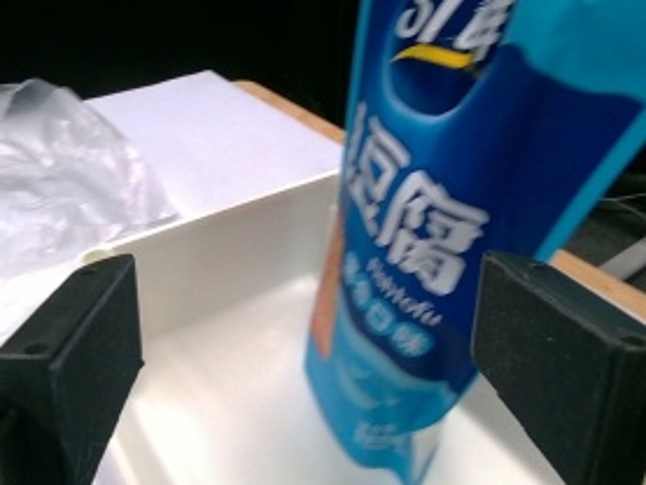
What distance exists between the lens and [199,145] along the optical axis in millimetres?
525

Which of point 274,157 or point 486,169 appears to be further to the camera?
point 274,157

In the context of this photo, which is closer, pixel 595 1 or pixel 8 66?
pixel 595 1

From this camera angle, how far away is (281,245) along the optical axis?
337 millimetres

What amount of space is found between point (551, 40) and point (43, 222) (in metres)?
0.377

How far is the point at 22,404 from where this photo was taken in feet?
0.199

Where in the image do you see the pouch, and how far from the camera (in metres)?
(481, 215), 0.162 metres

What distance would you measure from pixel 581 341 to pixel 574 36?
0.284ft

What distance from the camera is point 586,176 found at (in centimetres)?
14.5

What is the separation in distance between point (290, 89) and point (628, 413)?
1607 millimetres

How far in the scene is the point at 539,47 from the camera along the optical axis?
0.442 ft

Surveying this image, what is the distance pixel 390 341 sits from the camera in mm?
204

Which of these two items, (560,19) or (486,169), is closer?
(560,19)

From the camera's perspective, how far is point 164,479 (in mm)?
243

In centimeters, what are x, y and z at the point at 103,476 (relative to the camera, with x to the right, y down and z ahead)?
(-11.0, 11.8, 24.1)

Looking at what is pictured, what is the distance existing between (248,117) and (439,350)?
454 millimetres

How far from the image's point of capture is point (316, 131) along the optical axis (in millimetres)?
597

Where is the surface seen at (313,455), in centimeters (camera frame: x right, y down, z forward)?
(-0.5, 11.2, 26.5)
